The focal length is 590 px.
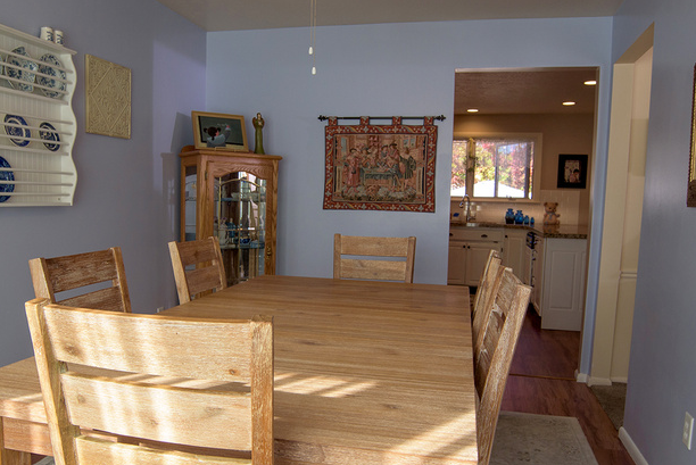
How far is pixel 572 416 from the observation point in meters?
3.34

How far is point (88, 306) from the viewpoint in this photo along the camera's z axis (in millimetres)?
1713

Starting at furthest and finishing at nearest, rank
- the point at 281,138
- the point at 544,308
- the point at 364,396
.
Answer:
the point at 544,308 > the point at 281,138 > the point at 364,396

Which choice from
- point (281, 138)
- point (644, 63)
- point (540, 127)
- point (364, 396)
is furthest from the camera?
point (540, 127)

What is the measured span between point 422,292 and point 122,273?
126 cm

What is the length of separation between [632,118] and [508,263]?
3993mm

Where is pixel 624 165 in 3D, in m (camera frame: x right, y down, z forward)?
(1.74, -0.41, 3.87)

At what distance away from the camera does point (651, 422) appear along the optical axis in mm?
2614

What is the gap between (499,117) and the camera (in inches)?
322

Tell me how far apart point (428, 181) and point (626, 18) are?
154cm

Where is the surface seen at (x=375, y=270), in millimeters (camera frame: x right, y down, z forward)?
(138, 199, 3068)

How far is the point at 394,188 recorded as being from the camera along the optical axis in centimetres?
439

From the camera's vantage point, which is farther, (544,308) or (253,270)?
(544,308)

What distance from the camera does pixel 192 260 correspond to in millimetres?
2401

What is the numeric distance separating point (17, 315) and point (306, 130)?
2495 mm

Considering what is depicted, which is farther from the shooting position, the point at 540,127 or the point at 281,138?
the point at 540,127

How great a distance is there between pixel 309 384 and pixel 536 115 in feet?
24.6

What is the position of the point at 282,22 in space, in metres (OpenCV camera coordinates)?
(-0.48, -1.51, 4.37)

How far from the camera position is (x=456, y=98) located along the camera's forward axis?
692cm

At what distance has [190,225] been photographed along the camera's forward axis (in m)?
4.12

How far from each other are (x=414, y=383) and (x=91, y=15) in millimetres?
2891

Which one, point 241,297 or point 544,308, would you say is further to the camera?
point 544,308

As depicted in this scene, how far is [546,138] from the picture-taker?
8.07 meters
